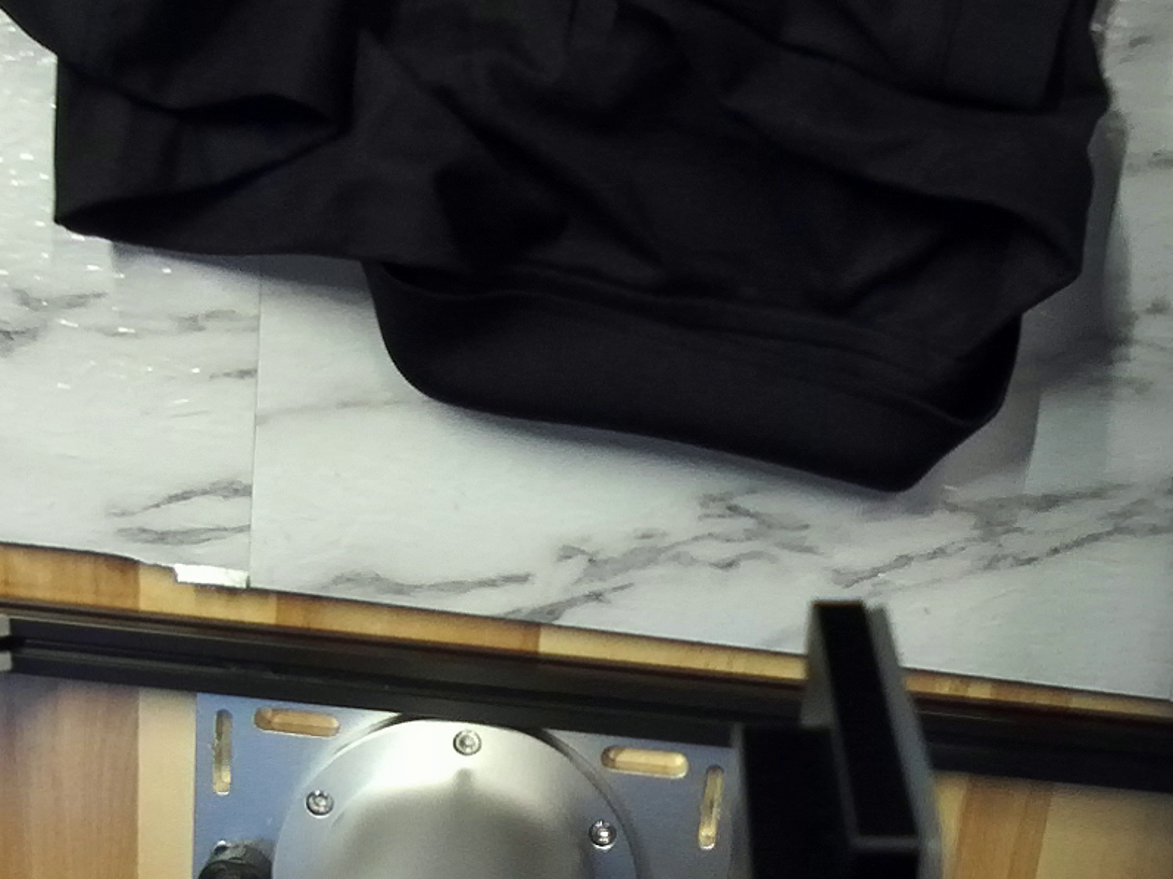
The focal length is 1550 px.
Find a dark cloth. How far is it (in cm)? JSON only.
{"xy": [633, 75], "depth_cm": 44.0}
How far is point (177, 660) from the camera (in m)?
0.51
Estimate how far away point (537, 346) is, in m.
0.45
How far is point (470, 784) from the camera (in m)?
0.48
